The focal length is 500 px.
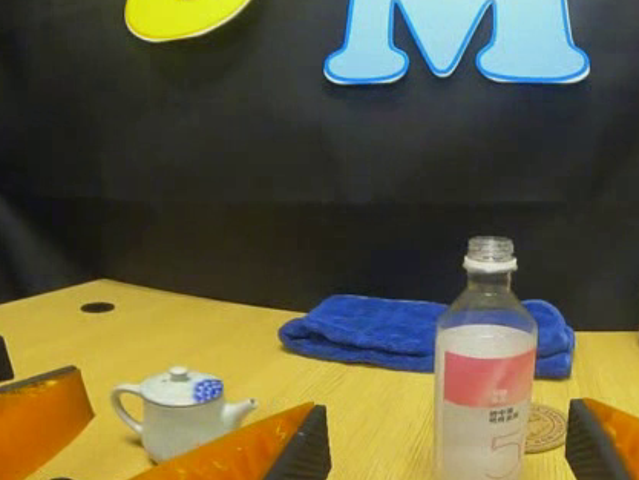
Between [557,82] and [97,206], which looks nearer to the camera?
[557,82]

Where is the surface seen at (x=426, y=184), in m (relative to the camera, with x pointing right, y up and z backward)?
(0.136, 0.080, -0.607)

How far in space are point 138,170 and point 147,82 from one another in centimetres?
16.3

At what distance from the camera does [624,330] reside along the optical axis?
1.794ft

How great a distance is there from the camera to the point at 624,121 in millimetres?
513

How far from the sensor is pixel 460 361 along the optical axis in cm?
23.9

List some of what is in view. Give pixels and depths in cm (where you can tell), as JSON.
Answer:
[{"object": "folded blue towel", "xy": [420, 330], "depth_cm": 52.2}, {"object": "clear water bottle", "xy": [484, 379]}, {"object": "round coaster", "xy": [547, 430], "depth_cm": 32.3}]

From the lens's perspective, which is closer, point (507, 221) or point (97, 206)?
point (507, 221)

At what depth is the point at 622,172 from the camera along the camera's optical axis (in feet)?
1.717

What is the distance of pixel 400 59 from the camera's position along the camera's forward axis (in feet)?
1.936

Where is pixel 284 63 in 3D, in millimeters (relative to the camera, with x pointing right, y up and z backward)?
(-60, 276, -648)

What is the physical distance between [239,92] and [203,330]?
0.375 m

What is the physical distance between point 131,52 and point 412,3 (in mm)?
489

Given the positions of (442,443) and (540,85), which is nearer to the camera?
(442,443)

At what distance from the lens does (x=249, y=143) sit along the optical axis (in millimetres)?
682

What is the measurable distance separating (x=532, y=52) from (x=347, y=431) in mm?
540

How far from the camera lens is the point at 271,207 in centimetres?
68.7

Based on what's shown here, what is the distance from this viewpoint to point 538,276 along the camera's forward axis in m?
0.578
